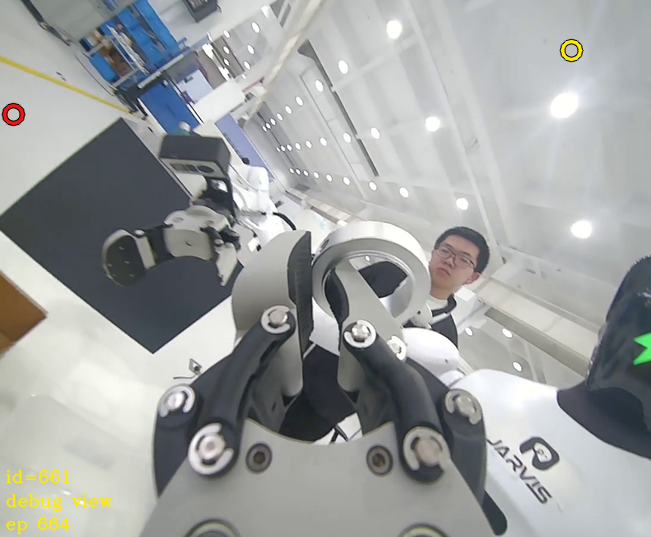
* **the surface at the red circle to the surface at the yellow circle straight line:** 5.5 metres
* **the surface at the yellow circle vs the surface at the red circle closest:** The surface at the red circle
